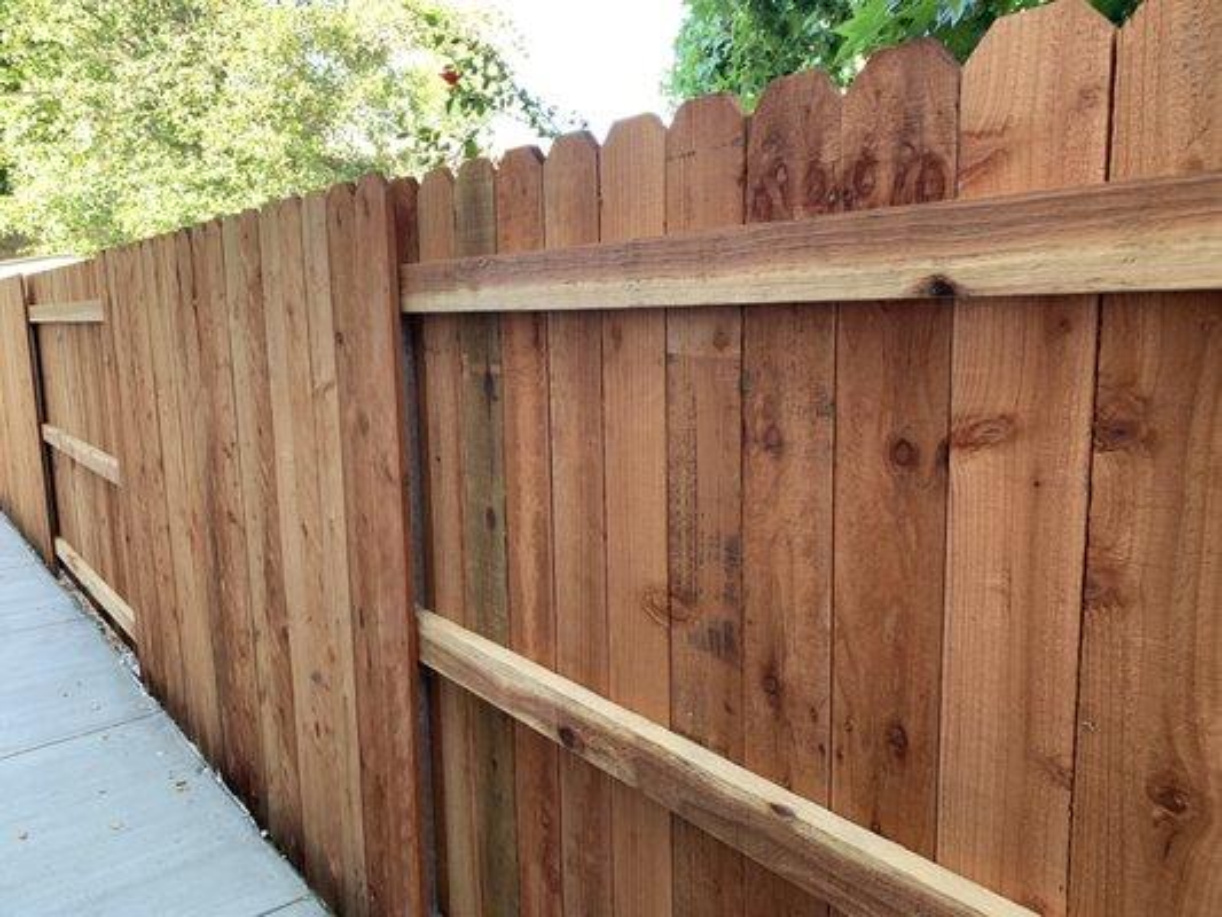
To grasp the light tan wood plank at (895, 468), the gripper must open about 118 millimeters.
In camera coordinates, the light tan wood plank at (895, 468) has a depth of 1573 millimeters.
